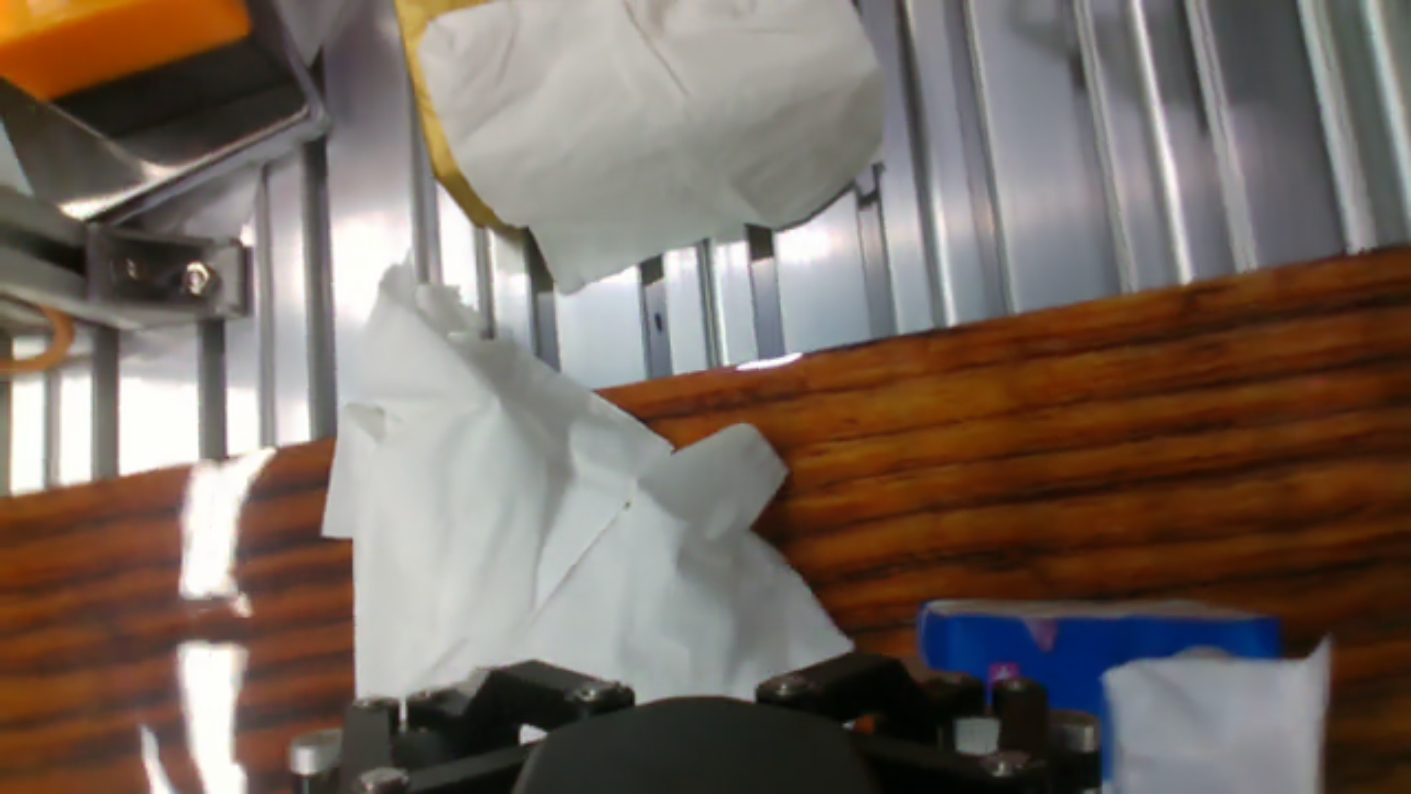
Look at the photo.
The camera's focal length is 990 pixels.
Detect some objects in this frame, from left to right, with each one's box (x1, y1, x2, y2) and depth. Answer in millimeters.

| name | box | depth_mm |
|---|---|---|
| metal bracket | [0, 187, 249, 329] | 325 |
| white tissue | [324, 267, 849, 699] | 314 |
| white tissue | [419, 0, 884, 293] | 303 |
| blue tissue packet | [917, 600, 1281, 748] | 277 |
| white tissue | [1102, 642, 1332, 794] | 270 |

